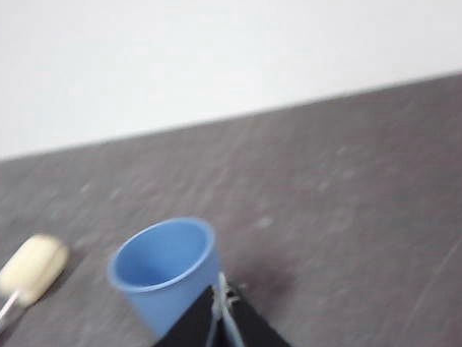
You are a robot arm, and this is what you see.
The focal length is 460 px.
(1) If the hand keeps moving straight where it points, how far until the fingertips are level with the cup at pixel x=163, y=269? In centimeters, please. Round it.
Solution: It's 23 cm.
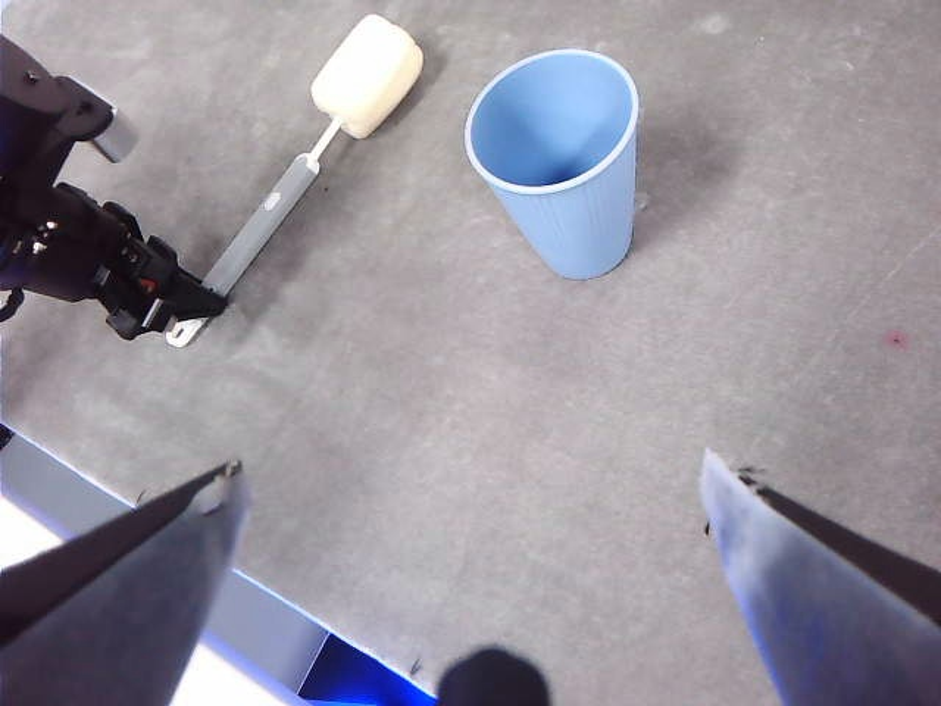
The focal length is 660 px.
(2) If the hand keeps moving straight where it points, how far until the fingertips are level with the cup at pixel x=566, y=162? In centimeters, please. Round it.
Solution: It's 29 cm.
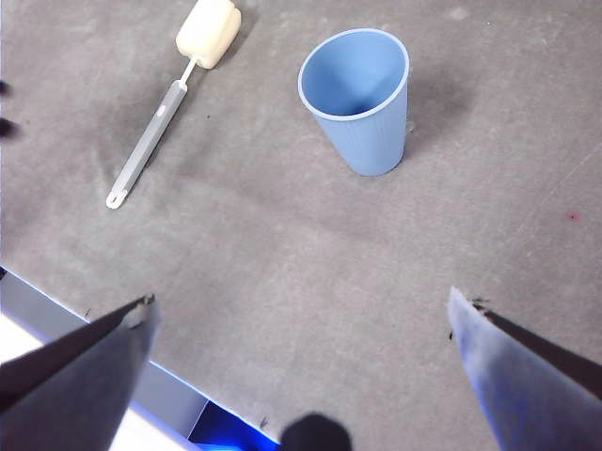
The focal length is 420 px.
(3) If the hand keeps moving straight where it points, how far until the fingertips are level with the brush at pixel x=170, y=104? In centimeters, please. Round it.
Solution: It's 40 cm.
